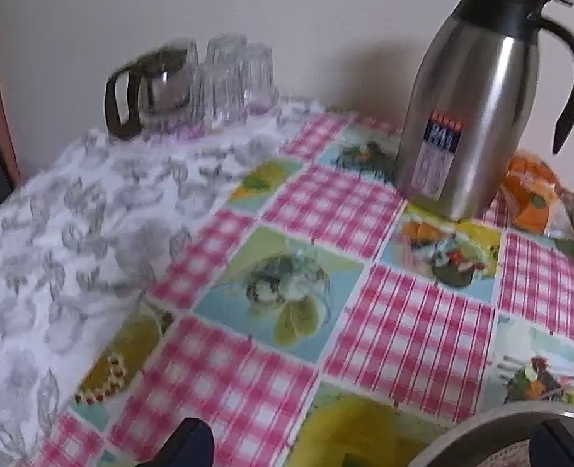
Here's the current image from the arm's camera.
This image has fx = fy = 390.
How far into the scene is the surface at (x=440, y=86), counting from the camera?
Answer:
Roughly 32.9 cm.
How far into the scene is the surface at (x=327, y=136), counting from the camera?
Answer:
Roughly 51.6 cm.
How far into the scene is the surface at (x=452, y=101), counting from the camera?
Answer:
Roughly 32.8 cm.
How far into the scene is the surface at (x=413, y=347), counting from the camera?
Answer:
Roughly 28.4 cm.
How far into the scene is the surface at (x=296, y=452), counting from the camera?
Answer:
Roughly 22.7 cm.
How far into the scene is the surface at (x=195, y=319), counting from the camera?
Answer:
Roughly 30.7 cm.
